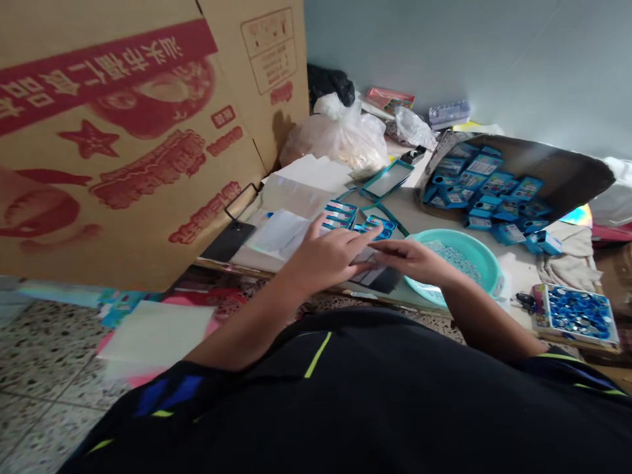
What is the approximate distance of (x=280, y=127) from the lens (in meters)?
0.725

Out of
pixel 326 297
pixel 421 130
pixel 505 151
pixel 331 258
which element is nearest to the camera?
pixel 331 258

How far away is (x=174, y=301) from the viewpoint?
926mm

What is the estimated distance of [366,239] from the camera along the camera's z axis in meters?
0.278

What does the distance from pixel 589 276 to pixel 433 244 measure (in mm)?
686

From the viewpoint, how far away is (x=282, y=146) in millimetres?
786

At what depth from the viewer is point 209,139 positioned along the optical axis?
1.739 ft

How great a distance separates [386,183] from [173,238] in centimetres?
67.1

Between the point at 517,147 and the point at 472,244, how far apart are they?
1.509ft

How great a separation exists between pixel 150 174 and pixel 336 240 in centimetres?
39.7

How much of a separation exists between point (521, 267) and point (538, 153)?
1.765ft

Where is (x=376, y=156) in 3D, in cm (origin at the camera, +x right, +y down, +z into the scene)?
(22.8, -40.5, 75.9)

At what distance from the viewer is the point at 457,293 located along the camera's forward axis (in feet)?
0.832

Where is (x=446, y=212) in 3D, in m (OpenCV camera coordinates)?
(0.538, -0.137, 0.773)

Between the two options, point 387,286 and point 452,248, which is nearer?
point 387,286

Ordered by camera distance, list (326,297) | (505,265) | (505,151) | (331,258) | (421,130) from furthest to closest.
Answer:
(326,297) → (421,130) → (505,265) → (505,151) → (331,258)

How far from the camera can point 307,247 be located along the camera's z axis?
292mm

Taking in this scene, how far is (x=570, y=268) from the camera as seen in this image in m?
0.611

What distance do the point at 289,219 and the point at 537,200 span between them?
3.123ft

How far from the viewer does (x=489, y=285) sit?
51.6 centimetres

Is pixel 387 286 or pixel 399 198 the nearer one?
pixel 387 286

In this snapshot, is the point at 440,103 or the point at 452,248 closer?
the point at 452,248

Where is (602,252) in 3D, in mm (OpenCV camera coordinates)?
(1882, 144, 992)
